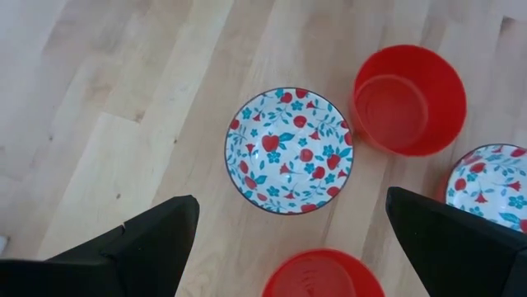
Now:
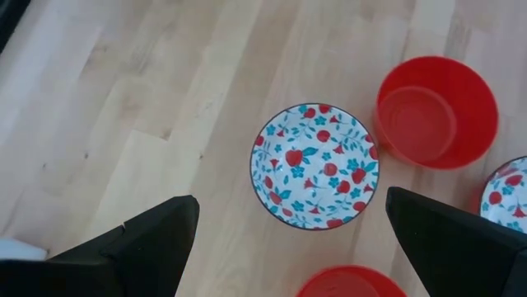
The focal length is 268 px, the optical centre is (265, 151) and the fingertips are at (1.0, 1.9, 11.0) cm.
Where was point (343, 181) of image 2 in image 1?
[318, 167]
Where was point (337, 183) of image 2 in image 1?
[312, 169]
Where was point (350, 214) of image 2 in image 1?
[324, 199]
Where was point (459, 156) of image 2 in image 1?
[430, 144]
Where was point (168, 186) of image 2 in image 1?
[140, 172]
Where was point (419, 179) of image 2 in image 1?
[392, 166]
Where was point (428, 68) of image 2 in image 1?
[404, 57]
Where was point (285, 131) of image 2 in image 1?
[261, 116]
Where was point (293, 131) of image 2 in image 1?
[270, 116]
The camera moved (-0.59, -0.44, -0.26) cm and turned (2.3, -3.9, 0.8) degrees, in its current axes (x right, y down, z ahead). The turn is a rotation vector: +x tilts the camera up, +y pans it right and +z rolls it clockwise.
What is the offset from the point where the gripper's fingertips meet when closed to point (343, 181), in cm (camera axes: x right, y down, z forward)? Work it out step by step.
Match in image 1: (318, 167)
Lens distortion: small
Corrected for the turn = (318, 167) rotated by (-2.3, 3.9, -0.8) degrees = (338, 177)
Disparity in x = 338 - 343 = -5 px, too small to triangulate
Estimated depth ~ 28.0 cm
Right of the camera = (x - centre x) * depth / focal length = (343 - 265) * 28.0 / 268 = 8.1 cm
Down from the camera = (y - centre y) * depth / focal length = (181 - 151) * 28.0 / 268 = 3.1 cm
From the fingertips = (right, down, depth) - fingertips = (8.1, 3.1, 28.0) - (1.0, 1.9, 11.0) = (7.1, 1.2, 17.0) cm
Would the fingertips close on that exact spot? no
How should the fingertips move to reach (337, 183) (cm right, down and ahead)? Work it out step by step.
Match in image 1: (312, 169)
Lens distortion: small
Corrected for the turn = (312, 169) rotated by (-2.3, 3.9, -0.8) degrees = (332, 179)
Disparity in x = 332 - 337 = -5 px, too small to triangulate
Estimated depth ~ 28.3 cm
Right of the camera = (x - centre x) * depth / focal length = (337 - 265) * 28.3 / 268 = 7.6 cm
Down from the camera = (y - centre y) * depth / focal length = (183 - 151) * 28.3 / 268 = 3.4 cm
From the fingertips = (right, down, depth) - fingertips = (7.6, 3.4, 28.3) - (1.0, 1.9, 11.0) = (6.6, 1.5, 17.3) cm
Would the fingertips close on that exact spot? no
